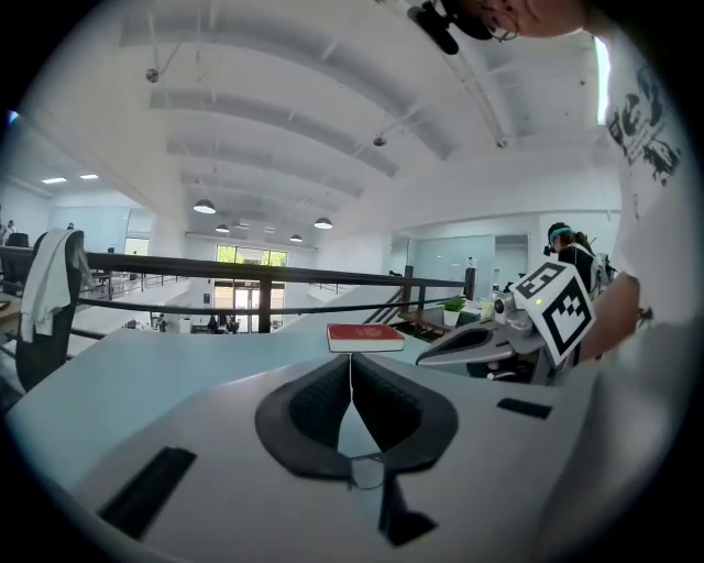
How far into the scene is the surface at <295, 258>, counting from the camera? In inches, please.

252.9 in.

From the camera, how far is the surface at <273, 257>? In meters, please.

6.082 m.

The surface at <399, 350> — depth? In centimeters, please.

57.4 cm.

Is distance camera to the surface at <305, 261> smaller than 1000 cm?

Yes.

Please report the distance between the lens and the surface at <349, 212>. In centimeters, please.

583.1 cm.

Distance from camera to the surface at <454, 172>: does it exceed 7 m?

No.

